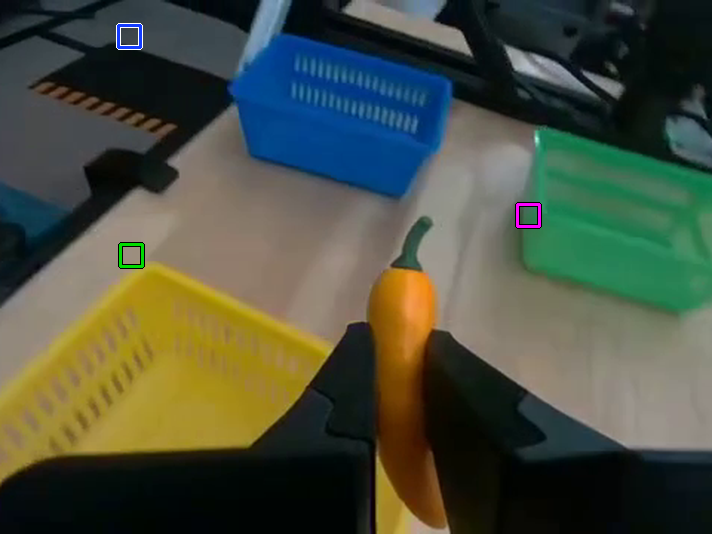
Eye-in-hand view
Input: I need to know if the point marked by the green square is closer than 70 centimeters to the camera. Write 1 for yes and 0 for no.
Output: 1
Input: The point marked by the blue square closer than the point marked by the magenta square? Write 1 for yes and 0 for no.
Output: 0
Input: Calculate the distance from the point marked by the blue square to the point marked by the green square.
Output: 231.5 centimeters
